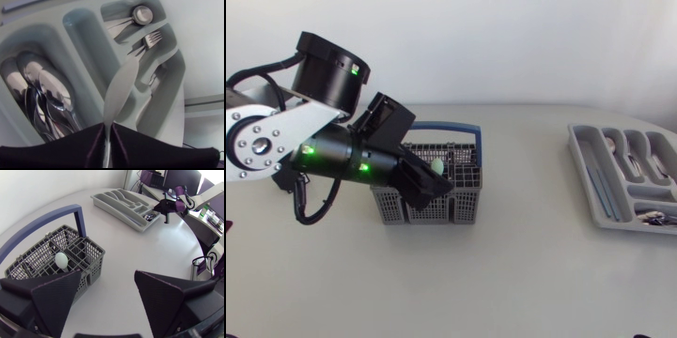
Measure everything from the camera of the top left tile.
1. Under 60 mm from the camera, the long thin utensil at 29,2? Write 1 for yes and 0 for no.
0
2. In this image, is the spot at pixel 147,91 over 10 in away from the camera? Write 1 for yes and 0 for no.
0
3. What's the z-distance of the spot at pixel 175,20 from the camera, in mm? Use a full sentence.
Relative to the camera, the spot at pixel 175,20 sits at a depth of 554 mm.
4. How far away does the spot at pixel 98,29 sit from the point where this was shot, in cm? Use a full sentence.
Relative to the camera, the spot at pixel 98,29 sits at a depth of 15.3 cm.
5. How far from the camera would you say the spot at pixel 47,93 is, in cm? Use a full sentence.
The camera sees the spot at pixel 47,93 at a depth of 12.2 cm.
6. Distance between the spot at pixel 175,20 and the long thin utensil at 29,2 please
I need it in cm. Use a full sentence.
The segment joining the spot at pixel 175,20 and the long thin utensil at 29,2 has a length of 56.8 cm.
